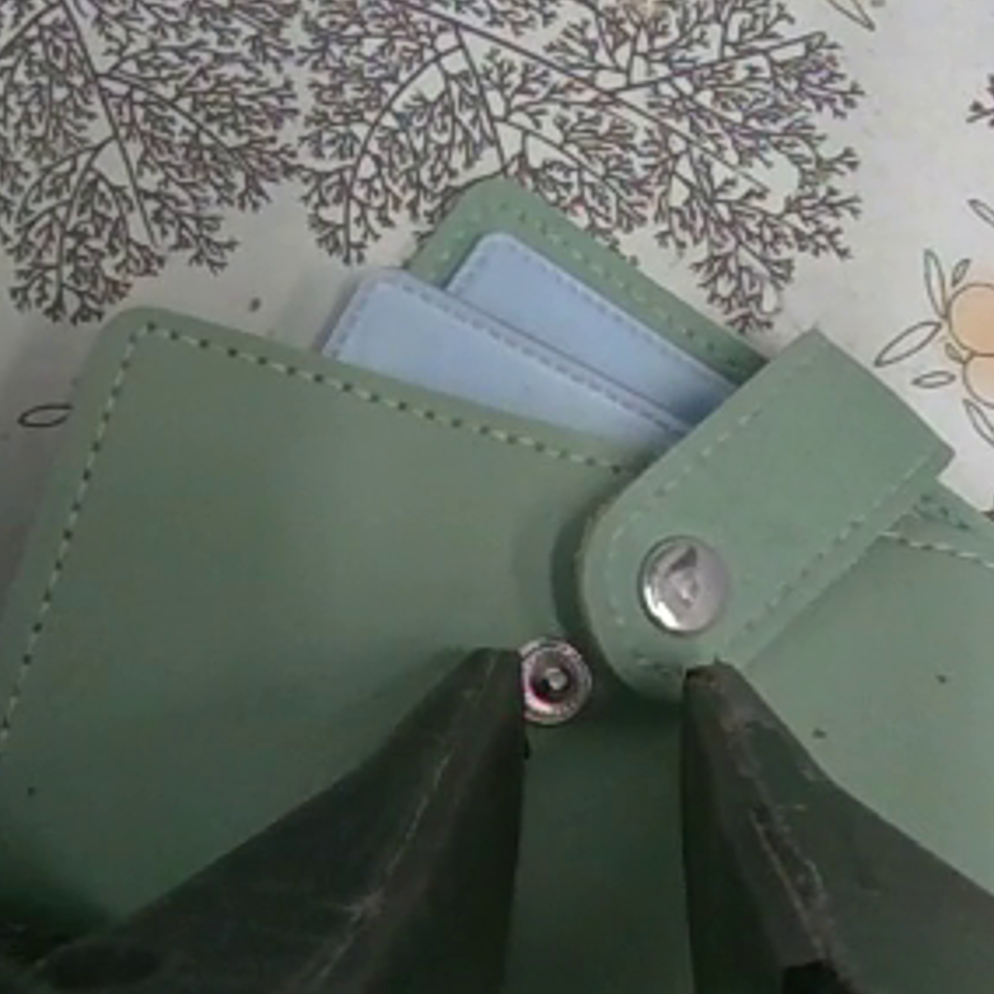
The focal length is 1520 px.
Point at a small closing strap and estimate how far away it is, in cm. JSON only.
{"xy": [817, 460], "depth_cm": 15.8}
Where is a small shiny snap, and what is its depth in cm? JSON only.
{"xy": [680, 582], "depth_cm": 15.0}
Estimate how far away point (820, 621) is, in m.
0.160
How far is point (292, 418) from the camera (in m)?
0.151
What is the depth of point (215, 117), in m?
0.169
